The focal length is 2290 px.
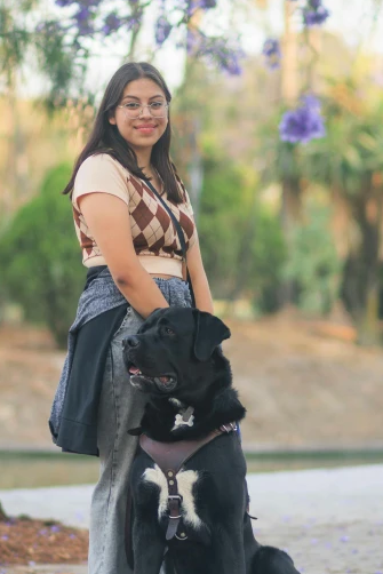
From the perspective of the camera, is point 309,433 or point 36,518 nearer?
point 36,518

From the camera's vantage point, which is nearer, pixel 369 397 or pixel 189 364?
pixel 189 364

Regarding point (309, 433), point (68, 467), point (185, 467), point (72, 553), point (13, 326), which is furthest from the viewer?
point (13, 326)

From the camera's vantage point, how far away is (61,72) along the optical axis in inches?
554

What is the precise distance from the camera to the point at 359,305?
49.7 metres

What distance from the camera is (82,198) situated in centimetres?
815

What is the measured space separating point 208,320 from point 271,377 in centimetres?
3591

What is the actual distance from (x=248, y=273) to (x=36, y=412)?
11.7m

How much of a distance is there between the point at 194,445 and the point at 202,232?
123ft

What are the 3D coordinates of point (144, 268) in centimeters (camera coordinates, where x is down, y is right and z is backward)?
(-7, -17, -828)

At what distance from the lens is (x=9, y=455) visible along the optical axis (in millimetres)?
32391

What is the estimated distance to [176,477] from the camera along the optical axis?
7732 mm

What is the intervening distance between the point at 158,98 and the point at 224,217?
3792 cm

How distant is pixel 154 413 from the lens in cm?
790

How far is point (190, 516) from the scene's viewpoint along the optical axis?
7751mm

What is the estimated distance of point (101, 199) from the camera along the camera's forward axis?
806 centimetres

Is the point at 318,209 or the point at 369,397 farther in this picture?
the point at 318,209

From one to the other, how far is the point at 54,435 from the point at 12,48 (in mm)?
5973

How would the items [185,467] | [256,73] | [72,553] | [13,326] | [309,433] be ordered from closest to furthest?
[185,467] → [72,553] → [309,433] → [13,326] → [256,73]

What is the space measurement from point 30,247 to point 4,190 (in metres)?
17.0

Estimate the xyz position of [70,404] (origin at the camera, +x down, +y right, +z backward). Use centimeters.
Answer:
(43, -44, -838)

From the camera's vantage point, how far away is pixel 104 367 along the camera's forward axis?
835cm

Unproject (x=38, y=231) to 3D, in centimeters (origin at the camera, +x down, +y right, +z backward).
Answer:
(-105, -291, -4346)
